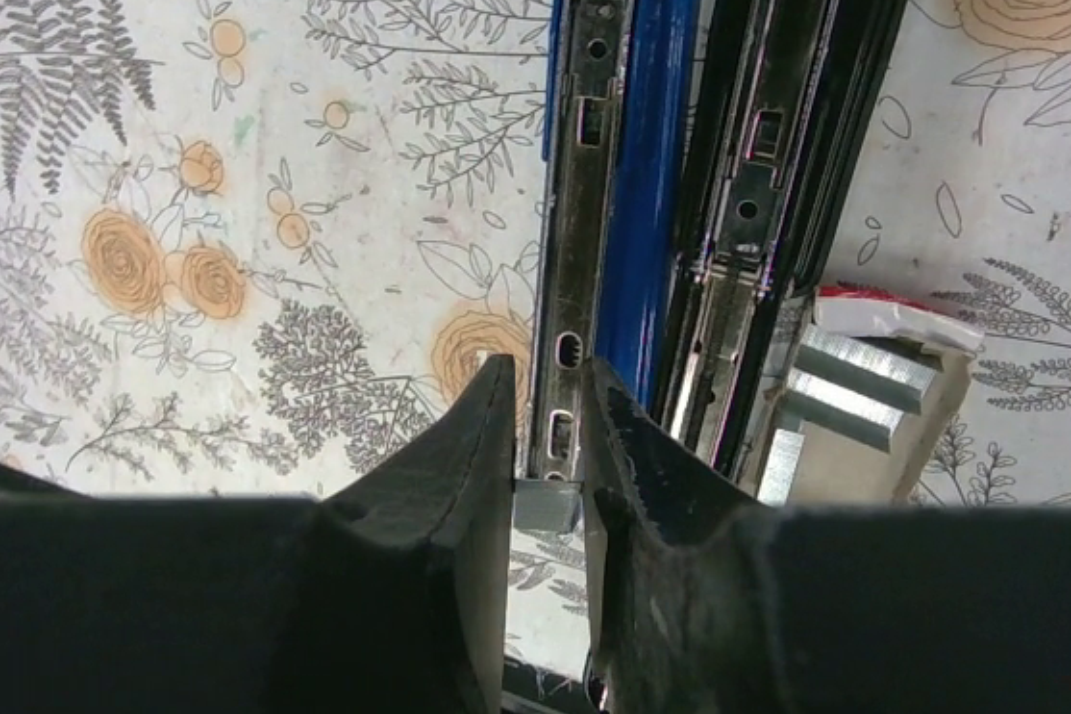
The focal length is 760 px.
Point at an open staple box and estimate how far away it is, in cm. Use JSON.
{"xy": [868, 391], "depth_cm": 18.5}
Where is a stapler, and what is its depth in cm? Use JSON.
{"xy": [608, 102], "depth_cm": 16.2}
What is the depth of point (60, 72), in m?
0.254
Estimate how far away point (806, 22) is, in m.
0.143
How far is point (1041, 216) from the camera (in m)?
0.165
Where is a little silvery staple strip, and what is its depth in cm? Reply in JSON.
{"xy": [543, 507], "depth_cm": 15.0}
